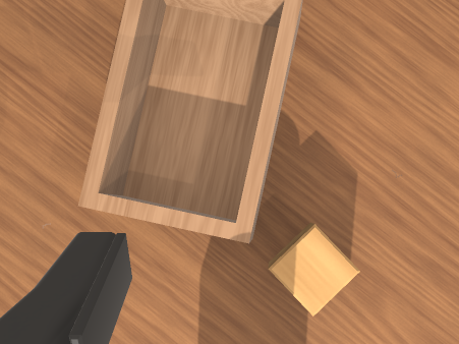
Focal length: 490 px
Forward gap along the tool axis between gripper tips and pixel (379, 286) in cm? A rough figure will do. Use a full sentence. The forward distance from the fingertips along the tool axis to pixel (379, 286) is 10 centimetres.
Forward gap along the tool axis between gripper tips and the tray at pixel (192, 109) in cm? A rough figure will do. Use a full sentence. The forward distance from the fingertips along the tool axis to the tray is 14 centimetres.
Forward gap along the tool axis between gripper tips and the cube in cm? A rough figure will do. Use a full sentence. The forward distance from the fingertips along the tool axis to the cube is 8 centimetres.
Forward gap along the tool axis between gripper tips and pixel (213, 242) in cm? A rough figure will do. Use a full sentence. The forward distance from the fingertips along the tool axis to pixel (213, 242) is 11 centimetres.
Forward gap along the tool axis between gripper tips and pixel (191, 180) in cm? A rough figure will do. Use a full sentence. The forward distance from the fingertips along the tool axis to pixel (191, 180) is 12 centimetres.
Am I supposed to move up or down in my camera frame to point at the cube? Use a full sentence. In the gripper's camera frame, the direction toward the cube is down.
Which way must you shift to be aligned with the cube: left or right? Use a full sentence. To reach the cube, the hand has to go right.
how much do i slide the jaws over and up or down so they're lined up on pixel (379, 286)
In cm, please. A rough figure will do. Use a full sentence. You point straight at pixel (379, 286) after moving 5 centimetres right and 9 centimetres down.
